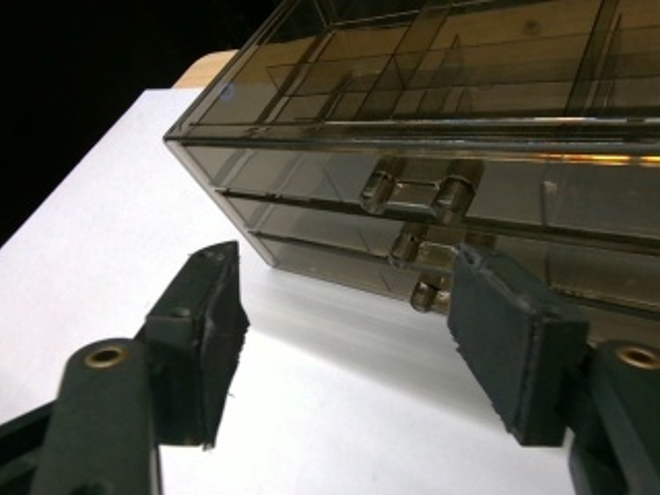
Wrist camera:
Question: In this picture, how far from the camera is the drawer handles at (415, 192)?
Answer: roughly 14.3 centimeters

Question: In this picture, how far from the camera is the surface at (533, 458)?
Answer: roughly 16.3 centimeters

Question: In this picture, how far from the camera is the surface at (496, 281)?
Answer: roughly 8.3 centimeters

Question: In this picture, how far from the camera is the surface at (403, 130)?
Answer: roughly 13.3 centimeters

Question: In this picture, how far from the camera is the surface at (605, 196)?
Answer: roughly 11.5 centimeters

